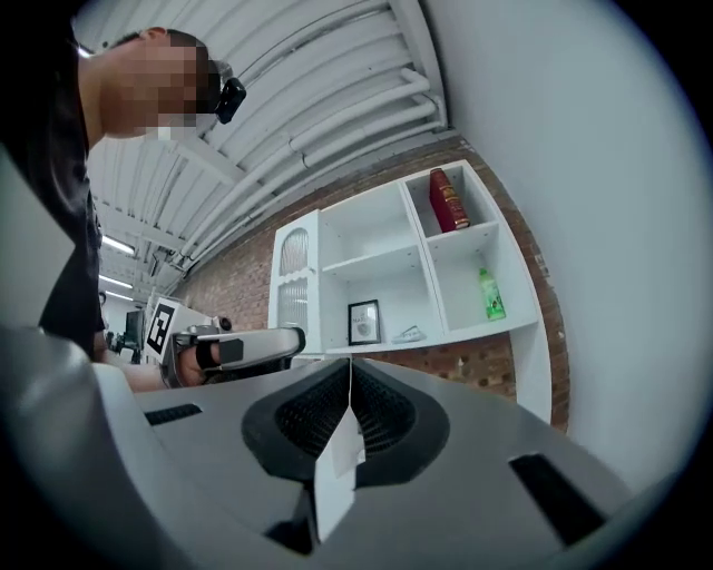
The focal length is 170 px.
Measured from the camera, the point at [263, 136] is 43.5 in away.
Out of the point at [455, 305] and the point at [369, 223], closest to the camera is the point at [455, 305].
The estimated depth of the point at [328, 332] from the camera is 24.8 in.
